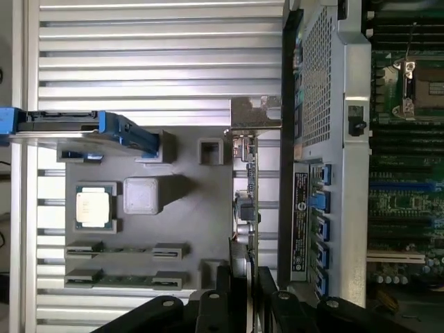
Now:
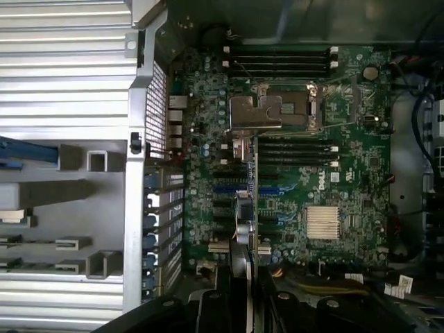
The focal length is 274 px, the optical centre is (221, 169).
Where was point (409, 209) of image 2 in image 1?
out of view
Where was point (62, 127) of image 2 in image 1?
[150, 111]
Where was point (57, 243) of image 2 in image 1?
[154, 252]
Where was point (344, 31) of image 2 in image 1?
out of view
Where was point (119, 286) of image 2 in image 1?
hidden
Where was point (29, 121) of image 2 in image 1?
[108, 104]
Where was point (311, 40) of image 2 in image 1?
out of view
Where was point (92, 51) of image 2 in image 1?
[186, 19]
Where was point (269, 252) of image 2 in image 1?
[422, 261]
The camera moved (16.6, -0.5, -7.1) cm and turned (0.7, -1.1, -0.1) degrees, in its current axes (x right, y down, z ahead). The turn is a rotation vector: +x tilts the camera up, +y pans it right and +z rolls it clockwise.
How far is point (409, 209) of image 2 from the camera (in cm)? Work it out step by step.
Same point in image 1: out of view, so can't triangulate
Estimated depth ≈ 37.8 cm
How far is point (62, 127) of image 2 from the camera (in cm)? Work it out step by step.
Same point in image 1: (150, 111)
Lens distortion: small
Corrected for the turn = (150, 111) rotated by (-0.7, 1.1, 0.1) degrees = (156, 115)
Parallax in x = 156 - 62 = 94 px
Pixels from centre = 156 - 221 = -65 px
Depth = (focal length · move right - pixels from centre · move ahead) / parallax = (274 · 16.6 - (-65) · (-7.1)) / 94 = (4548.4 - 461.5) / 94 = 4086.9 / 94 = 43.5 cm
